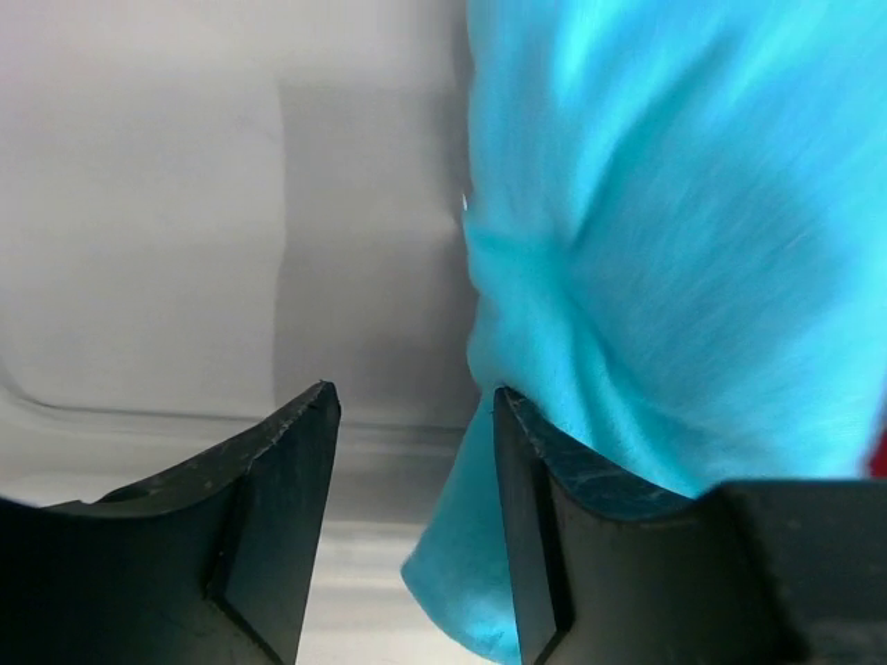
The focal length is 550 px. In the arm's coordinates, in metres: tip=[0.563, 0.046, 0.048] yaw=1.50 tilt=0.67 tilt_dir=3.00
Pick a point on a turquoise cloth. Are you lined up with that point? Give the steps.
Turquoise cloth: pixel (675, 218)
Where the gripper would land if lowered straight down: (412, 370)
Error right in the image ≈ 0.061 m
Error up in the image ≈ 0.048 m
Image right, in the arm's axes = (cos(yaw), sin(yaw)) = (cos(1.50), sin(1.50)) = (0.071, 0.997)
Image up, in the arm's axes = (-sin(yaw), cos(yaw)) = (-0.997, 0.071)
Move = error right × image right + error up × image up = 0.061 × (0.071, 0.997) + 0.048 × (-0.997, 0.071) = (-0.044, 0.064) m
New position = tip + move = (0.563, 0.046) + (-0.044, 0.064) = (0.519, 0.110) m
Length of the move = √((-0.044)² + 0.064²) = 0.078 m
Lined up (within 0.02 m)? 0.078 ≥ 0.02, so no
